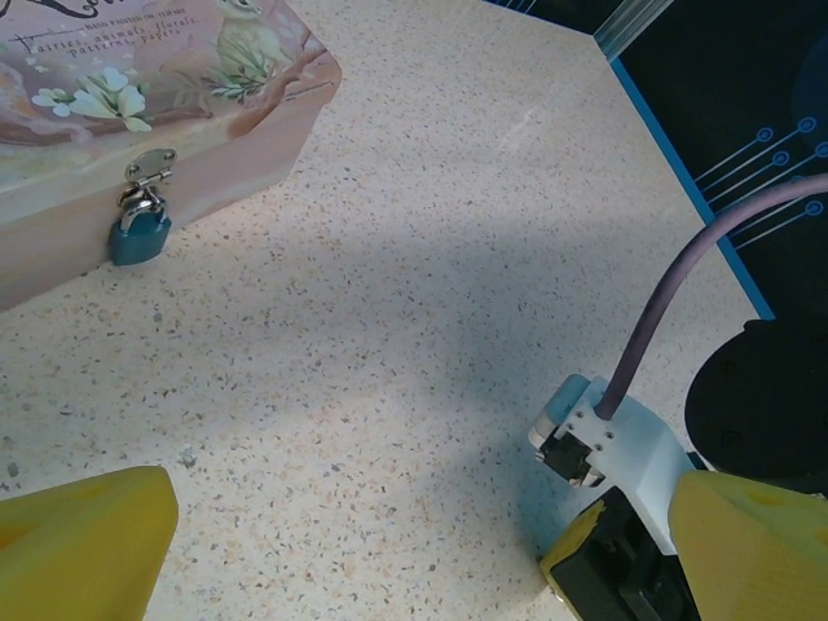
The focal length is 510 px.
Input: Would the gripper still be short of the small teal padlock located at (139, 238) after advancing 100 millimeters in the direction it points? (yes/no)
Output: Yes.
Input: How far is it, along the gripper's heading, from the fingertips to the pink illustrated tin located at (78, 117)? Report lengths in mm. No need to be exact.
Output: 125 millimeters.
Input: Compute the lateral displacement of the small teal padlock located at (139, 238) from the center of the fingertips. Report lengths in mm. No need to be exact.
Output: Left: 130 millimeters.
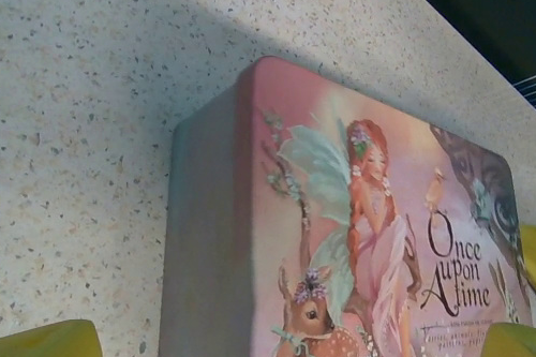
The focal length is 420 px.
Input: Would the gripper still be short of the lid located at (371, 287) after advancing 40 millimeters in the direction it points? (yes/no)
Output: Yes.
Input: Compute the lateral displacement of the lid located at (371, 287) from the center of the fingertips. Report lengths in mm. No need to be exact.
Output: Right: 38 millimeters.
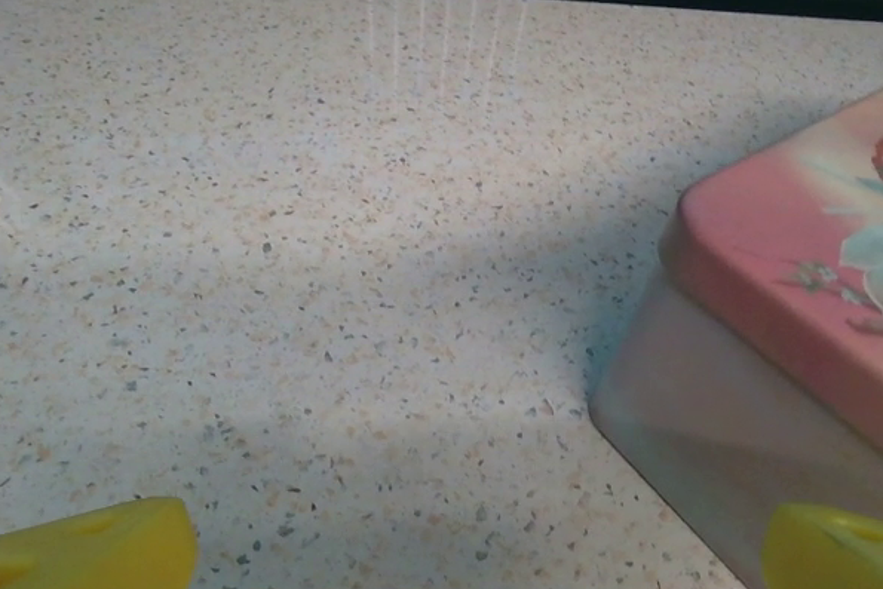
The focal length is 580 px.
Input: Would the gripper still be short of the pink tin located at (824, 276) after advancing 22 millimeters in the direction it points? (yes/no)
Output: Yes.
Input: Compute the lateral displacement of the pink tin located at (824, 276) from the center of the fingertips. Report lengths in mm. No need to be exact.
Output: Right: 69 millimeters.
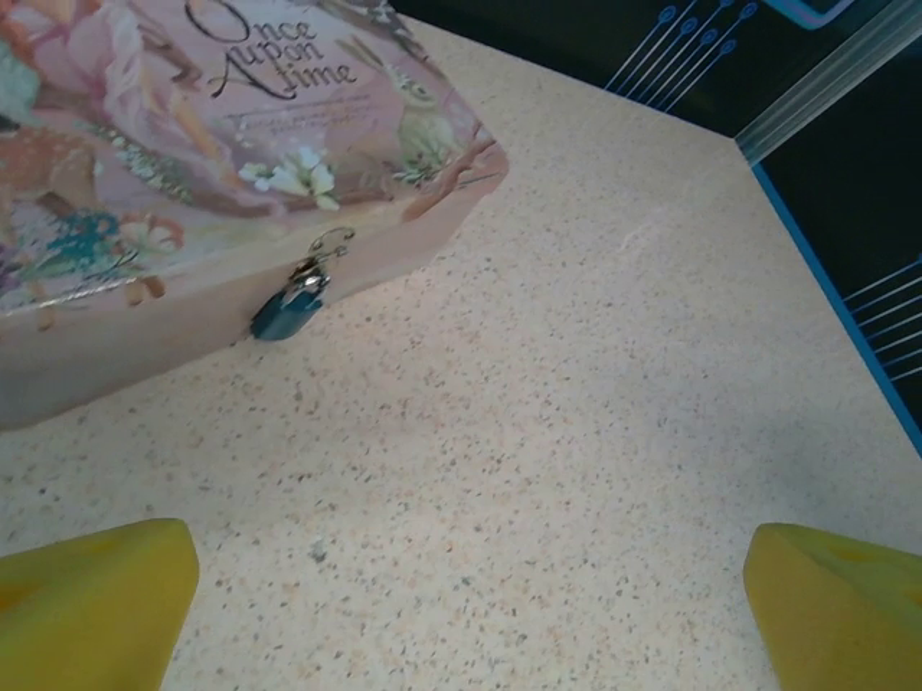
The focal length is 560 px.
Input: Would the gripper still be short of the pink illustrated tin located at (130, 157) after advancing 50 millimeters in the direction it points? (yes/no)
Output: Yes.
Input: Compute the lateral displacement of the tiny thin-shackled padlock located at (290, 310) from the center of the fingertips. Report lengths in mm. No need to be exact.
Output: Left: 79 millimeters.
